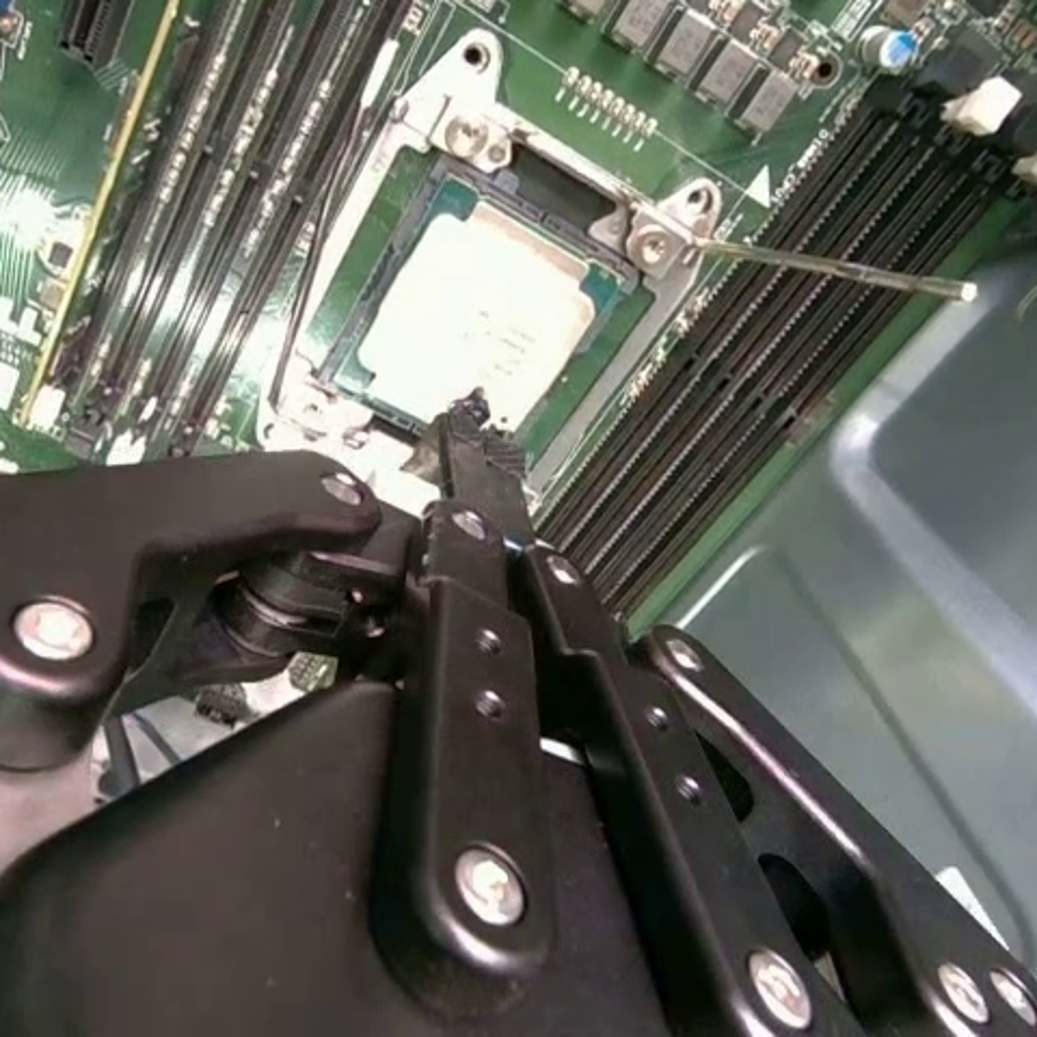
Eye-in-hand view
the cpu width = 1.6 inches
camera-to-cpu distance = 7.4 inches
